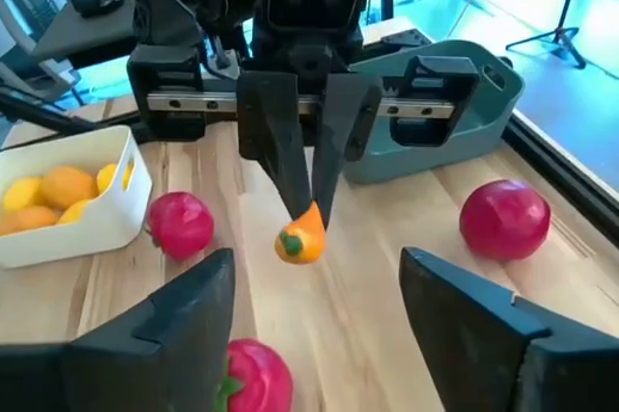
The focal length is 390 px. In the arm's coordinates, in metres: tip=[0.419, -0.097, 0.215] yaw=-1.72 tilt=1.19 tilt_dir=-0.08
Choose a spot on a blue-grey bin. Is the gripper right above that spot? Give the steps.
Blue-grey bin: at (424, 158)
Where the gripper would land: below the picture
Error right in the picture: about 0.103 m
Error up in the picture: about 0.265 m
Picture right, in the arm's axes = (cos(yaw), sin(yaw)) = (cos(-1.72), sin(-1.72)) = (-0.149, -0.989)
Picture up, in the arm's axes = (-sin(yaw), cos(yaw)) = (0.989, -0.149)
Move = error right * picture right + error up * picture up = 0.103 * (-0.149, -0.989) + 0.265 * (0.989, -0.149) = (0.247, -0.141) m
New position = tip + move = (0.419, -0.097) + (0.247, -0.141) = (0.666, -0.238) m
Distance to move = sqrt(0.247^2 + (-0.141)^2) = 0.284 m
Lined up (within 0.02 m)? 0.284 >= 0.02, so no
